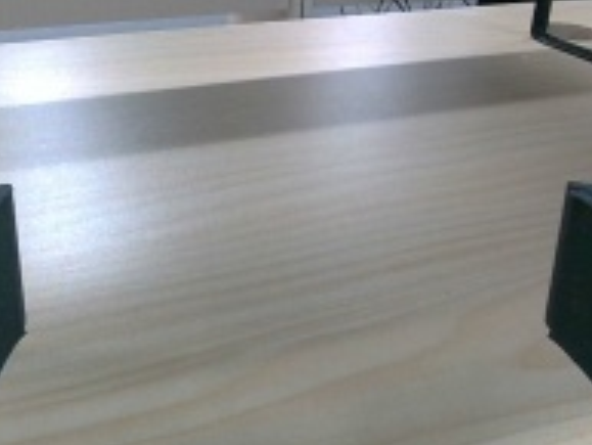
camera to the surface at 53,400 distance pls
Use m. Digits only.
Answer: 0.157
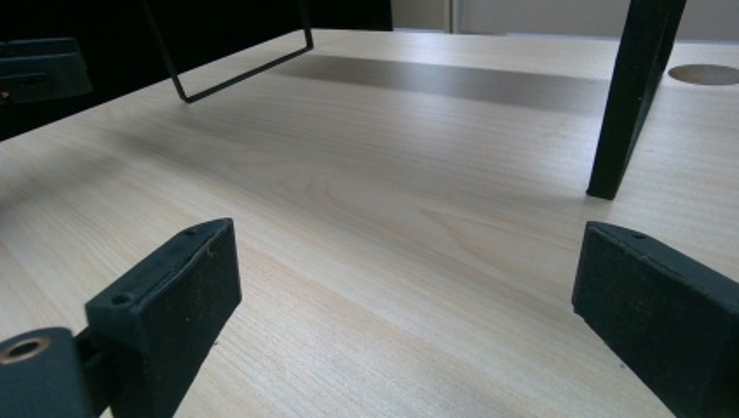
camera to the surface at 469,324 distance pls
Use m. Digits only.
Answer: 0.206
